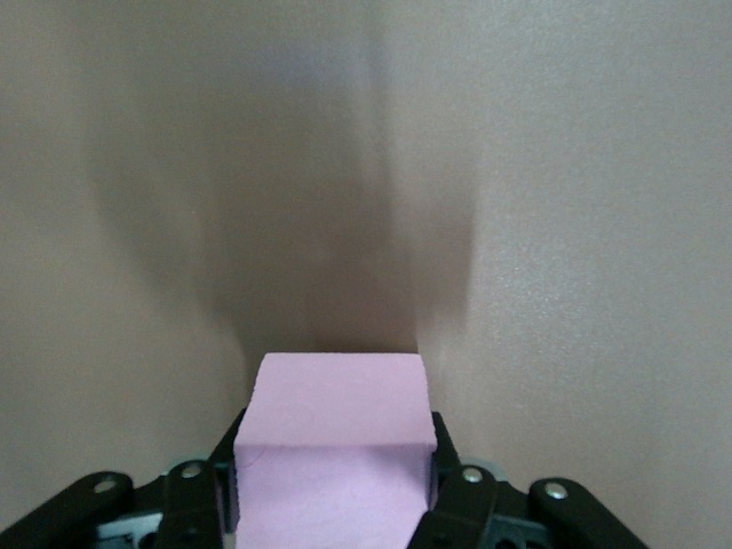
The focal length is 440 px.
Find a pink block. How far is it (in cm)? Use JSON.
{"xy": [334, 445], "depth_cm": 12.0}
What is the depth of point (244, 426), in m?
0.127
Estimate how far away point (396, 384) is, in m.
0.147
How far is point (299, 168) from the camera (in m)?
0.164
